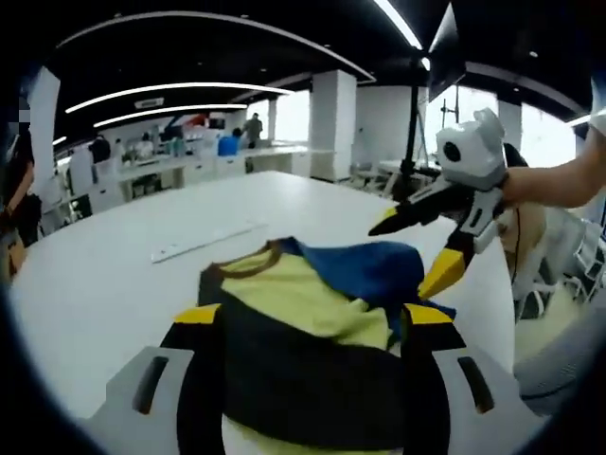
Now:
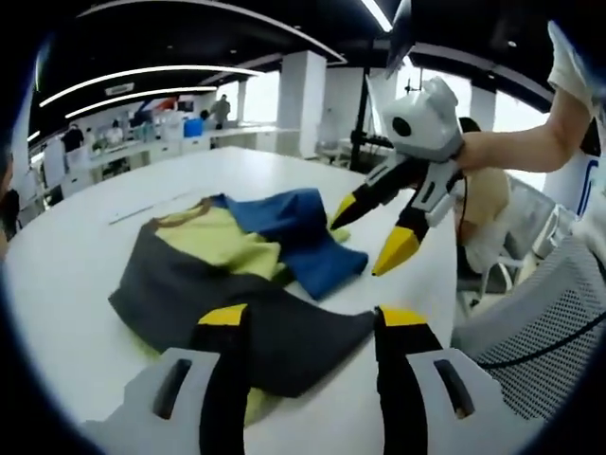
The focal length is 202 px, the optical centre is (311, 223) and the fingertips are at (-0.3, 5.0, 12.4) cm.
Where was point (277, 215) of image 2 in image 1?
[368, 272]
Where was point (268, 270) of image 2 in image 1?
[382, 341]
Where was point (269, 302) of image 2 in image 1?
[384, 377]
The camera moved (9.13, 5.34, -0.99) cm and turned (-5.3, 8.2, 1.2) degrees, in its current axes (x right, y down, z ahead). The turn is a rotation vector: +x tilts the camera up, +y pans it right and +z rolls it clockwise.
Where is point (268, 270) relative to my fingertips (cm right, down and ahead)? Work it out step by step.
In image 1: (382, 341)
Lens distortion: too large to triangulate
Estimated depth ≈ 19.6 cm
Right of the camera ≈ -4.3 cm
Down from the camera ≈ 4.7 cm
Offset = (right, down, depth) - fingertips = (-4.3, 4.7, 19.6) - (-0.3, 5.0, 12.4) = (-4.0, -0.3, 7.2) cm
Between the fingers? no
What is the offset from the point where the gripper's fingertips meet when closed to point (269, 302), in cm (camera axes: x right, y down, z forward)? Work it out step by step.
In image 1: (384, 377)
Lens distortion: too large to triangulate
Estimated depth ≈ 16.8 cm
Right of the camera ≈ -3.8 cm
Down from the camera ≈ 7.1 cm
Offset = (right, down, depth) - fingertips = (-3.8, 7.1, 16.8) - (-0.3, 5.0, 12.4) = (-3.5, 2.1, 4.4) cm
Between the fingers? no
